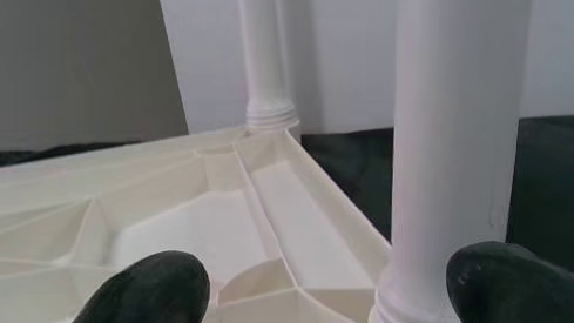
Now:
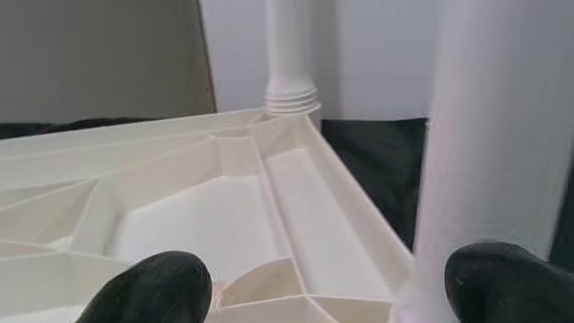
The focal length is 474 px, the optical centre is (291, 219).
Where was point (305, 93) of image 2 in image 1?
[284, 110]
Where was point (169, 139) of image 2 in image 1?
[157, 159]
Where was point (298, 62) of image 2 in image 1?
[277, 81]
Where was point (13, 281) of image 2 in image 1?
[18, 296]
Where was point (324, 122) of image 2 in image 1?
[303, 136]
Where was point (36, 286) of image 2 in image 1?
[40, 299]
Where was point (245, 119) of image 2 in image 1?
[229, 136]
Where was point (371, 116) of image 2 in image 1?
[349, 129]
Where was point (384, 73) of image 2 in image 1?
[358, 87]
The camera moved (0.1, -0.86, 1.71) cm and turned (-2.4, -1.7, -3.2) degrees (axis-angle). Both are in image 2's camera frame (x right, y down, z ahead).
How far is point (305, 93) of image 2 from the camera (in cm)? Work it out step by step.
Match in image 1: (284, 110)
Lens distortion: small
Corrected for the turn = (284, 110) rotated by (2.4, 1.7, 3.2) degrees = (305, 89)
Parallax in y = 89 - 93 = -4 px, too small to triangulate
Estimated depth ~ 42.8 cm
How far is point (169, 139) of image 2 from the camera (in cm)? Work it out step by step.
Match in image 1: (157, 159)
Lens distortion: small
Corrected for the turn = (157, 159) rotated by (2.4, 1.7, 3.2) degrees = (175, 132)
Parallax in y = 132 - 139 = -7 px, too small to triangulate
Estimated depth ~ 40.8 cm
